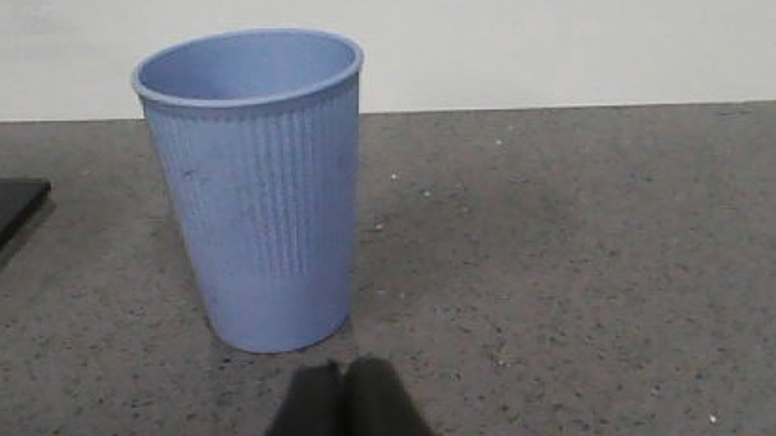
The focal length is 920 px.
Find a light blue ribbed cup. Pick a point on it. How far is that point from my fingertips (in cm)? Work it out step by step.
Where the fingertips would meet: at (356, 431), depth ≈ 11.7 cm
Light blue ribbed cup: at (253, 110), depth ≈ 29.2 cm
Ahead = object depth - fingertip depth = 29.2 - 11.7 = 17.5 cm
Right of the fingertips ≈ -3.1 cm
Down from the fingertips ≈ -5.4 cm
Straight-line distance = √(ahead² + right² + down²) = √(17.5² + (-3.1)² + (-5.4)²) = 18.6 cm
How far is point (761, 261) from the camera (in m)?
0.39
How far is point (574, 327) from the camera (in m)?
0.35
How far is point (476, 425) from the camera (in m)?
0.31
